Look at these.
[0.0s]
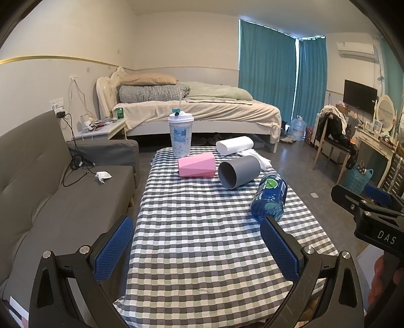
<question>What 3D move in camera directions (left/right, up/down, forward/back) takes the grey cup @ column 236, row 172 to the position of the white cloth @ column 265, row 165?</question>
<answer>Right: 127 mm; up: 22 mm; forward: 109 mm.</answer>
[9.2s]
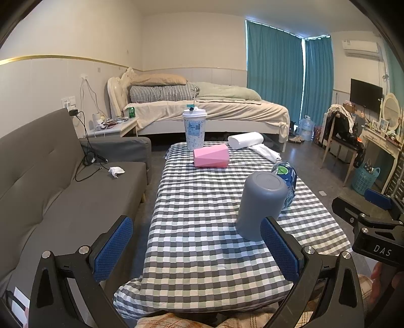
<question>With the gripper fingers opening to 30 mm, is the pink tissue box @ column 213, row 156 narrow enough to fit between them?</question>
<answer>No.</answer>
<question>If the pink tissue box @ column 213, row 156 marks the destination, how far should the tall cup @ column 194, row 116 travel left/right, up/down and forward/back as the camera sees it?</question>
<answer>Right: 55 mm; down: 141 mm; back: 66 mm.</answer>
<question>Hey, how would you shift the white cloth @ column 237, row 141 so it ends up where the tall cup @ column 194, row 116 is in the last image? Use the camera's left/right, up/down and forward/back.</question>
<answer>Left: 159 mm; up: 71 mm; back: 60 mm.</answer>
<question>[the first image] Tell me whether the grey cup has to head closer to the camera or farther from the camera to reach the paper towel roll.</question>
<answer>Farther.</answer>
